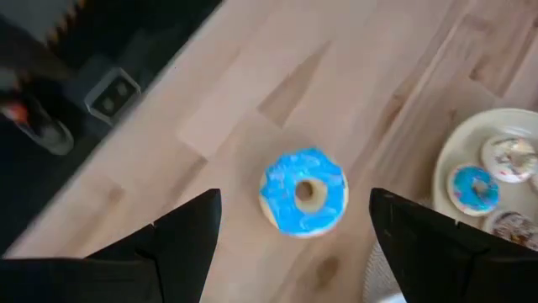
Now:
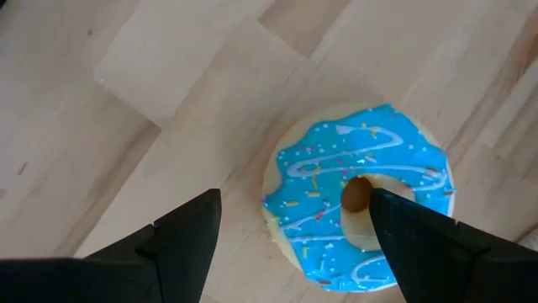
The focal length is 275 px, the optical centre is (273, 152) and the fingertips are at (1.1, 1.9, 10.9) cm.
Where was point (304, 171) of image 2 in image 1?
[277, 177]
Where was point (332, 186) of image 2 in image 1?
[290, 183]
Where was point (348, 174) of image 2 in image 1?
[297, 178]
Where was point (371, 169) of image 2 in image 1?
[307, 176]
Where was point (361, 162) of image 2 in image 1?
[302, 173]
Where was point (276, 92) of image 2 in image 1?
[265, 143]
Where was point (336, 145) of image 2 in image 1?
[291, 165]
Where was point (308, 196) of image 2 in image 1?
[279, 188]
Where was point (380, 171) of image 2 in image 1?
[311, 177]
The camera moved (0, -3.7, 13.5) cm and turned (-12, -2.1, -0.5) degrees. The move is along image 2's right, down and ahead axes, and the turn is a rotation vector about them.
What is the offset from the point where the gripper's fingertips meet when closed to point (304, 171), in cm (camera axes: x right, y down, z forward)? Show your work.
In image 1: (277, 177)
Lens distortion: small
Without the rotation = (277, 177) rotated by (12, 2.1, 0.5) degrees = (287, 119)
Shift in y = 119 - 171 = -52 px
Pixels from centre = 119 - 152 = -33 px
Depth = (focal length * move down - pixels from centre * move ahead) / shift = (275 * (-3.7) - (-33) * 13.5) / (-52) = (-1017.5 - (-445.5)) / (-52) = -572 / (-52) = 11.0 cm
Right of the camera = (x - centre x) * depth / focal length = (304 - 273) * 11.0 / 275 = 1.2 cm
Down from the camera = (y - centre y) * depth / focal length = (171 - 152) * 11.0 / 275 = 0.8 cm
Offset = (right, down, depth) - fingertips = (1.2, 0.8, 11.0) - (1.1, 1.9, 10.9) = (0.1, -1.1, 0.1) cm
Between the fingers? maybe
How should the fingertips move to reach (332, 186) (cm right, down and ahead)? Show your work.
In image 1: (290, 183)
Lens distortion: small
Without the rotation = (290, 183) rotated by (12, 2.1, 0.5) degrees = (300, 125)
Shift in y = 125 - 186 = -61 px
Pixels from centre = 125 - 152 = -27 px
Depth = (focal length * move down - pixels from centre * move ahead) / shift = (275 * (-3.7) - (-27) * 13.5) / (-61) = (-1017.5 - (-364.5)) / (-61) = -653 / (-61) = 10.7 cm
Right of the camera = (x - centre x) * depth / focal length = (332 - 273) * 10.7 / 275 = 2.3 cm
Down from the camera = (y - centre y) * depth / focal length = (186 - 152) * 10.7 / 275 = 1.3 cm
Offset = (right, down, depth) - fingertips = (2.3, 1.3, 10.7) - (1.1, 1.9, 10.9) = (1.2, -0.6, -0.2) cm
Between the fingers? yes
